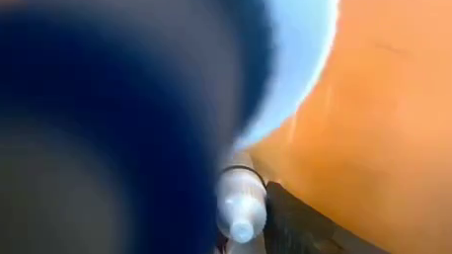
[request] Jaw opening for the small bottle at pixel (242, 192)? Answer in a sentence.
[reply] To grasp the small bottle at pixel (242, 192), the gripper must open about 14 mm.
